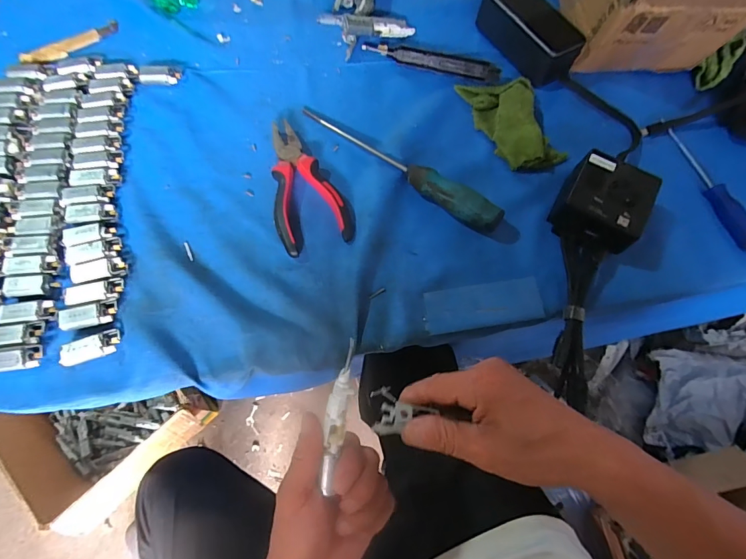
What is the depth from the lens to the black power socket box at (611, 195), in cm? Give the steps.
Opposite edges: (616, 158), (580, 241)
Real size across the line of sight ~ 9.0 cm
Apparent size = sqrt((616 - 580)**2 + (241 - 158)**2) = 90 px
Focal length ~ 390 px
Distance from the camera = focal length * real size / apparent size = 390 * 9.0 / 90 = 39.0 cm
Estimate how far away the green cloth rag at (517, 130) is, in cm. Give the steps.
Opposite edges: (454, 87), (565, 160)
Real size across the line of sight ~ 15.2 cm
Apparent size = sqrt((565 - 454)**2 + (160 - 87)**2) = 133 px
Distance from the camera = focal length * real size / apparent size = 390 * 15.2 / 133 = 44.6 cm
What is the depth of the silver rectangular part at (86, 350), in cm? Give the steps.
Opposite edges: (59, 357), (121, 338)
Real size across the line of sight ~ 5.6 cm
Apparent size = sqrt((121 - 59)**2 + (357 - 338)**2) = 65 px
Distance from the camera = focal length * real size / apparent size = 390 * 5.6 / 65 = 33.6 cm
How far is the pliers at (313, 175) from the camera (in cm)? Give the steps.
Opposite edges: (272, 126), (302, 238)
Real size across the line of sight ~ 12.1 cm
Apparent size = sqrt((302 - 272)**2 + (238 - 126)**2) = 116 px
Distance from the camera = focal length * real size / apparent size = 390 * 12.1 / 116 = 40.7 cm
